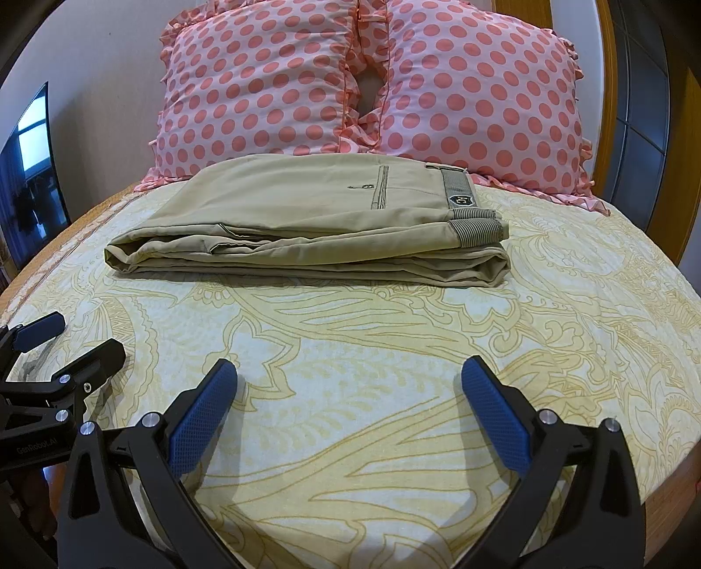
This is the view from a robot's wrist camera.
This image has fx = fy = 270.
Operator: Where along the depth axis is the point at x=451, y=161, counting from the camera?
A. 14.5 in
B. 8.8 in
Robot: A
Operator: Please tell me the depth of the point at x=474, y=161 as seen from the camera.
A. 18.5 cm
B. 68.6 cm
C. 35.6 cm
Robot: C
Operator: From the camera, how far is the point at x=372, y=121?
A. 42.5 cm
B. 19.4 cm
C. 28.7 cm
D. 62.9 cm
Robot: A
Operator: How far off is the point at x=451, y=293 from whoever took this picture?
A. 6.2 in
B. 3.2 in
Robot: A
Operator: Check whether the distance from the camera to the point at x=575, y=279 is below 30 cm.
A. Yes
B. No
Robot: A
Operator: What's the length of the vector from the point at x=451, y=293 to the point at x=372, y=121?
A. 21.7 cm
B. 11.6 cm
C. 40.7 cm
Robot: C
